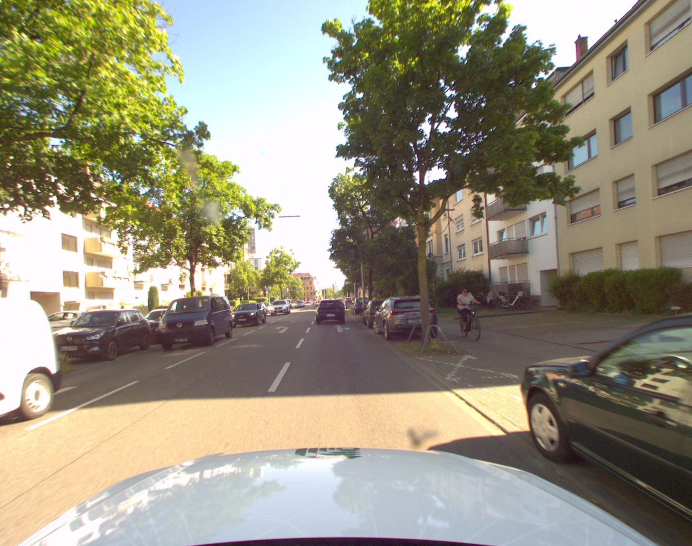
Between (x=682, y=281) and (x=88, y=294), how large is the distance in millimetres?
36624

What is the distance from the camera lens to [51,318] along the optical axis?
605cm

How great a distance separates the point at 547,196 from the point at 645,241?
27.0ft

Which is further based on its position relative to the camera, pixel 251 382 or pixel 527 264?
pixel 527 264

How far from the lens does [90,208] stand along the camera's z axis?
36.5 feet

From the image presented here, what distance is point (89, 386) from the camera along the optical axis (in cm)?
773

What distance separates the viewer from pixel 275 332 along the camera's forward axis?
61.1 ft

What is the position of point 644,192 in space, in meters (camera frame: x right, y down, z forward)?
(11.85, -3.12, 16.88)

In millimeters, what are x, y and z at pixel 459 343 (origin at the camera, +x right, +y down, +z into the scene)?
(3329, 2100, 11973)

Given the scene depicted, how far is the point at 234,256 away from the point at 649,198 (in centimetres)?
1996

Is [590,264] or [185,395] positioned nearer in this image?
[185,395]

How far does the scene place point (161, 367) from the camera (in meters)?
9.57

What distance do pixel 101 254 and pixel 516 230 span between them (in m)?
32.2

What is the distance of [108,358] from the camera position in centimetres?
1184

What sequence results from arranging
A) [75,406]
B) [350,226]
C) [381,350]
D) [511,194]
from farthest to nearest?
[350,226]
[381,350]
[511,194]
[75,406]

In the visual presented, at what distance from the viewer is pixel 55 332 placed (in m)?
6.00

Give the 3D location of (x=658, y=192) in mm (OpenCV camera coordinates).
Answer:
(12010, -3033, 16405)

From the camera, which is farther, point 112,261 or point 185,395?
point 112,261

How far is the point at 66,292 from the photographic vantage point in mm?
28117

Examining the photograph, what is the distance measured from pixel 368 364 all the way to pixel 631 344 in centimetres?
676

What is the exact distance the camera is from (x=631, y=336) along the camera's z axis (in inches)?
112

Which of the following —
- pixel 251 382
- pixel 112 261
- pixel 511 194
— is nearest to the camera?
pixel 251 382

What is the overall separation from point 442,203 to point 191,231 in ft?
53.6
